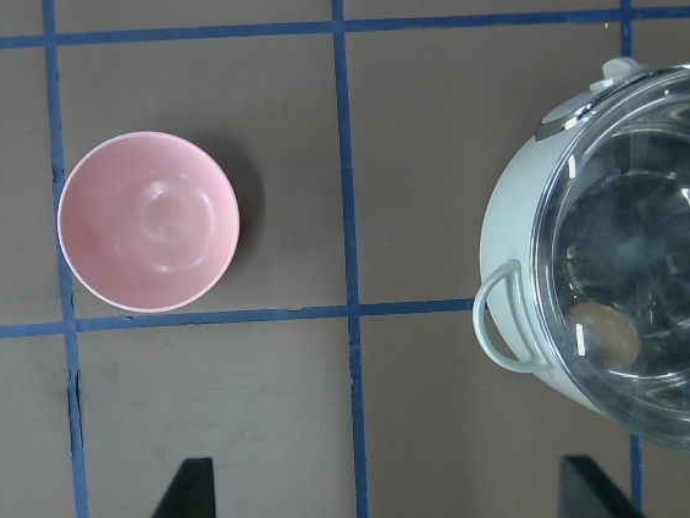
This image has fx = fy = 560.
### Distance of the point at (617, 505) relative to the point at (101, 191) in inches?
16.5

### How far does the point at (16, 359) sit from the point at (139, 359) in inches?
4.1

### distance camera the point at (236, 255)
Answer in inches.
18.8

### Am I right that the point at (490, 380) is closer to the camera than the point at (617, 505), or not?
No

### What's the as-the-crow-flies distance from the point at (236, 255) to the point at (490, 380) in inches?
9.5

